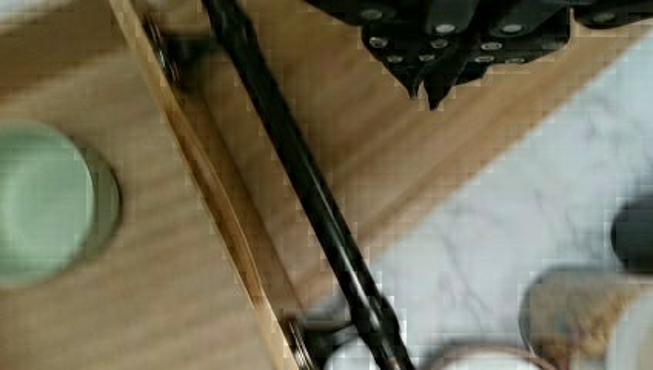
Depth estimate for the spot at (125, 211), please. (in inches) Around 14.8 in
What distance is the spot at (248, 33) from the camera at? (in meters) Around 0.324 m
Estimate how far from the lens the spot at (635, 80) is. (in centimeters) Around 40.0 cm
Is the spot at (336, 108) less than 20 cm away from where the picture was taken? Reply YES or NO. NO
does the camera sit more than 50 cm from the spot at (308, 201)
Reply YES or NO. NO
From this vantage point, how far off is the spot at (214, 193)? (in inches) Around 11.9 in
